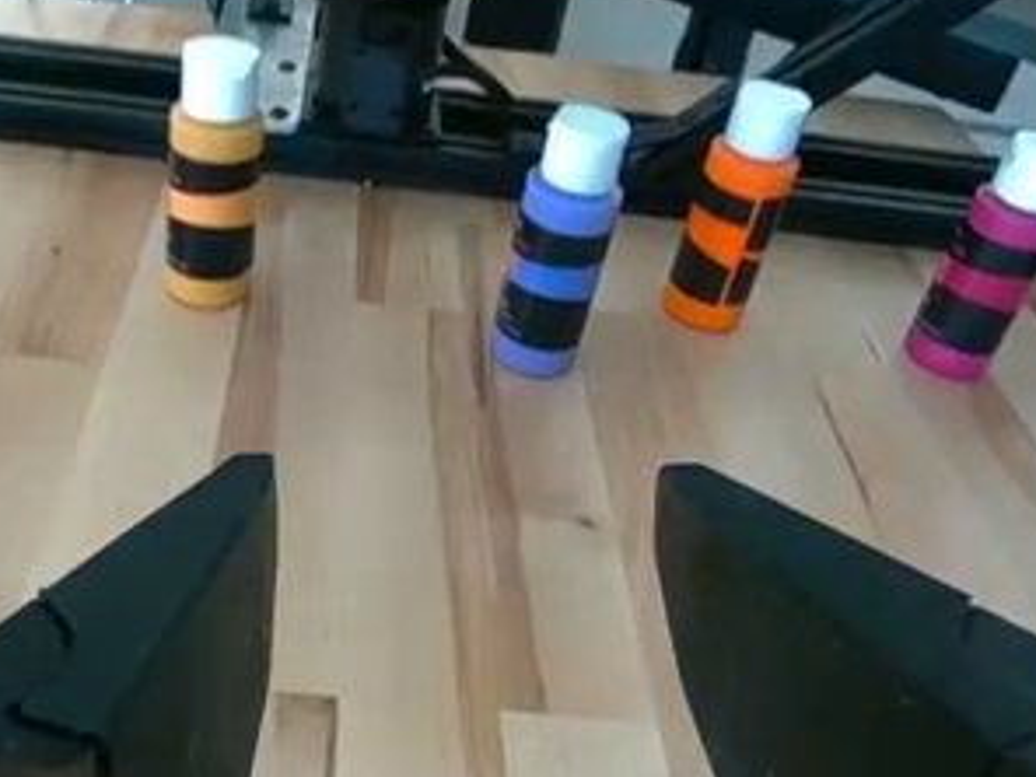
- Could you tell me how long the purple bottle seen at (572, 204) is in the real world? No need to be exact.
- Roughly 99 mm at its longest.
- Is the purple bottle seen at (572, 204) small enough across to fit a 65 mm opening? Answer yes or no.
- yes
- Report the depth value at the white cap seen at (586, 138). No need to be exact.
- About 377 mm from the camera.
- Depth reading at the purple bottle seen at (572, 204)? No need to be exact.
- The camera is 387 mm from the purple bottle seen at (572, 204).
